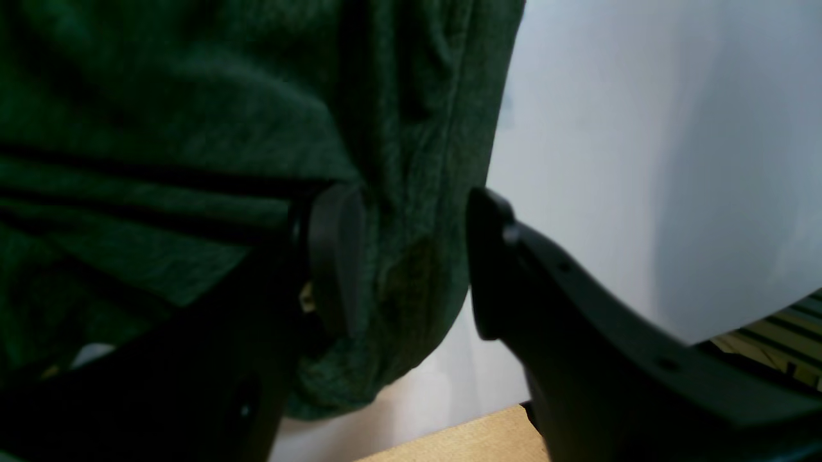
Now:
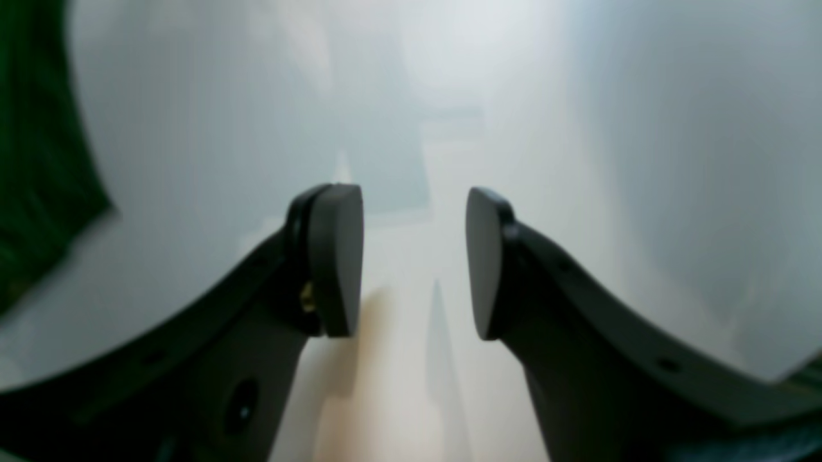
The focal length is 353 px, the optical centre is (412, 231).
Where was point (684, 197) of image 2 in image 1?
[732, 81]
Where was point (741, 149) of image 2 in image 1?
[803, 23]
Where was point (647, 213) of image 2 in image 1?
[688, 99]
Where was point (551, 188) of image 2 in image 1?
[576, 59]
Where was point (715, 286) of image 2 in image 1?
[753, 192]
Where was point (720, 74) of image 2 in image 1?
out of view
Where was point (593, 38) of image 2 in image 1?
out of view
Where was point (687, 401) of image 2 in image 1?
on the gripper
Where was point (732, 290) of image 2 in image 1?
[771, 198]
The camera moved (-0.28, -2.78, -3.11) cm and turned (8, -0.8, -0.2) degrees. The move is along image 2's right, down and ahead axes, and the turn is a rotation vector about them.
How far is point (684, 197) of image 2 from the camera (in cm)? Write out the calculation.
Same point in image 1: (732, 81)
Lens distortion: small
Without the rotation = (732, 81) rotated by (-8, 0.8, 0.2) degrees = (726, 136)
Parallax in y = 136 - 197 = -61 px
Pixels from centre = 136 - 231 = -95 px
Depth = (focal length × move down - pixels from centre × move ahead) / parallax = (353 × (-2.78) - (-95) × (-3.11)) / (-61) = (-981.34 - 295.45) / (-61) = -1276.79 / (-61) = 20.9 cm
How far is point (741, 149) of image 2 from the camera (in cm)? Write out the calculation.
Same point in image 1: (803, 23)
Lens distortion: too large to triangulate
Depth ≈ 20.7 cm
